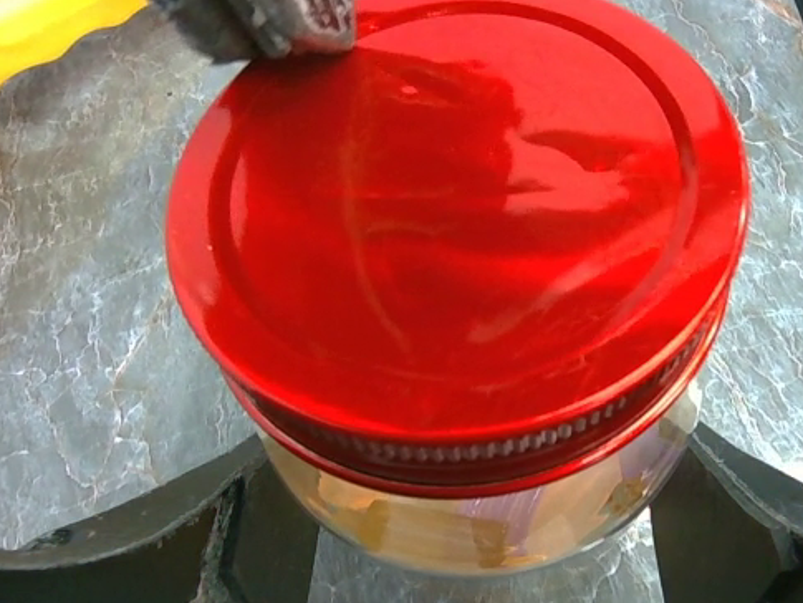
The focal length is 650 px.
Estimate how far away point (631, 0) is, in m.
0.273
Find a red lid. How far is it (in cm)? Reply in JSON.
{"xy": [456, 239], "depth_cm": 6.6}
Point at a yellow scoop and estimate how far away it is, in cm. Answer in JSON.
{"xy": [25, 20], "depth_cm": 23.0}
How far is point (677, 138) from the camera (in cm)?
7.0
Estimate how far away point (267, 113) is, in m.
0.073
